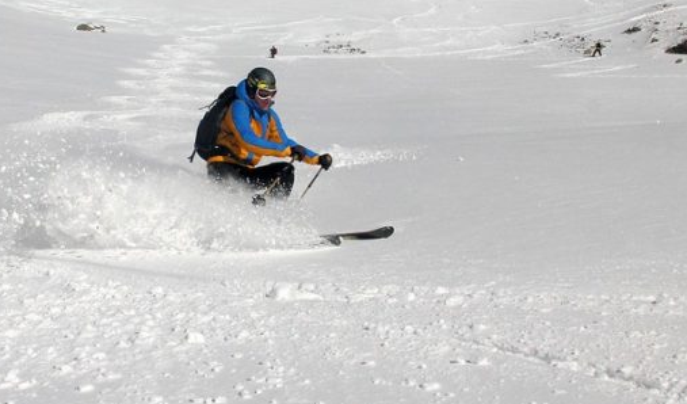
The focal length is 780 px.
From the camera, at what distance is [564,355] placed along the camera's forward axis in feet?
11.5

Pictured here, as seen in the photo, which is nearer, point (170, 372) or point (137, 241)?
point (170, 372)

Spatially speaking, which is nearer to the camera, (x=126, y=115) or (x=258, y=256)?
(x=258, y=256)

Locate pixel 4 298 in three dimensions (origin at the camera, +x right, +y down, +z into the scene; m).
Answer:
(-1.83, 0.52, 4.06)

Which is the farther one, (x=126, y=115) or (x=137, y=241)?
(x=126, y=115)

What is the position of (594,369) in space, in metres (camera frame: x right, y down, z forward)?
(1.02, 0.69, 3.35)

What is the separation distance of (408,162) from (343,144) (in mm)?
1552

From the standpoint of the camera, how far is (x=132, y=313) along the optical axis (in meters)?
3.91

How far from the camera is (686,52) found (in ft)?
71.3

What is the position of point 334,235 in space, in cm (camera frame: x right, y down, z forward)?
(-8, 27, 632)

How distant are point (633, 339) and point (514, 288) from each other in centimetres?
94

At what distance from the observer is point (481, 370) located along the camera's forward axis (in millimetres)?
3326

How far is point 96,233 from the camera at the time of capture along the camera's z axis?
5.95m

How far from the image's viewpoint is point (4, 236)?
550cm

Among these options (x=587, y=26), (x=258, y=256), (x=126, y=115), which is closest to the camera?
(x=258, y=256)

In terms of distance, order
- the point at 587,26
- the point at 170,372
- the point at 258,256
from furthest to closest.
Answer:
the point at 587,26
the point at 258,256
the point at 170,372

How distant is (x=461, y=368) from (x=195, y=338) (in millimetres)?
1190

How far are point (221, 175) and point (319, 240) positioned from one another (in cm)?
159

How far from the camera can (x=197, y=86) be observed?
682 inches

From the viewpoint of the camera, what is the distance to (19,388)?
300 centimetres

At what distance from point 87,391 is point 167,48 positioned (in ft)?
82.6

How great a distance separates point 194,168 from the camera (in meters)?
8.70

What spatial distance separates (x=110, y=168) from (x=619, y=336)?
14.7ft
